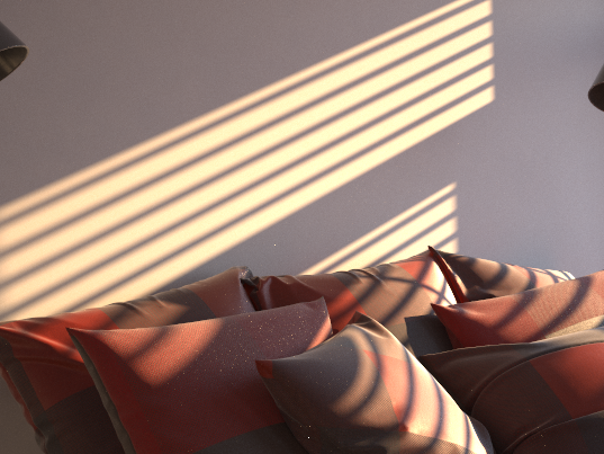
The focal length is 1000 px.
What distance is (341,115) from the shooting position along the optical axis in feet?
9.94

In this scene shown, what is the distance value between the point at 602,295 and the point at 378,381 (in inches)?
40.1

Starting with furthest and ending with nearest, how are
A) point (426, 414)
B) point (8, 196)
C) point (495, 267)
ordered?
point (495, 267), point (8, 196), point (426, 414)

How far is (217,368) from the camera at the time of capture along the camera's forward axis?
81.8 inches

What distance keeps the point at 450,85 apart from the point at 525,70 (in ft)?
1.21

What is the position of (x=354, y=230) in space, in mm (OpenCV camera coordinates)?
(163, 11, 3060)

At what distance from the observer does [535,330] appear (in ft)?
8.79

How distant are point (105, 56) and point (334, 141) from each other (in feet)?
2.43

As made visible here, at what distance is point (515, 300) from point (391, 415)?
0.83m

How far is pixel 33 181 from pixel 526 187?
1.77 metres

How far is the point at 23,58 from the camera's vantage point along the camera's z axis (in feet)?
6.12

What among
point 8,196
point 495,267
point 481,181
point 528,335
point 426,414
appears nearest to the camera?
point 426,414

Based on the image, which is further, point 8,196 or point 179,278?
point 179,278

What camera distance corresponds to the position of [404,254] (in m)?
3.18

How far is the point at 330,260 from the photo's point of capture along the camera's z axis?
301cm

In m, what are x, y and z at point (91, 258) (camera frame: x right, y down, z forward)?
(-0.53, 0.08, 2.57)

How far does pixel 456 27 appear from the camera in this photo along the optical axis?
3.30 meters

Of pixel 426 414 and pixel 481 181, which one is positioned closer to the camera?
pixel 426 414

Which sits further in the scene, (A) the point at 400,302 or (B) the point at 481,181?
(B) the point at 481,181

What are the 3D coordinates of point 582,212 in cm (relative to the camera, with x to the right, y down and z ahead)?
(105, -6, 369)

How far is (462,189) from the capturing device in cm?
332

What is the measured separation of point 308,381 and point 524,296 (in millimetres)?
979

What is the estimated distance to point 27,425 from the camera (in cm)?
247
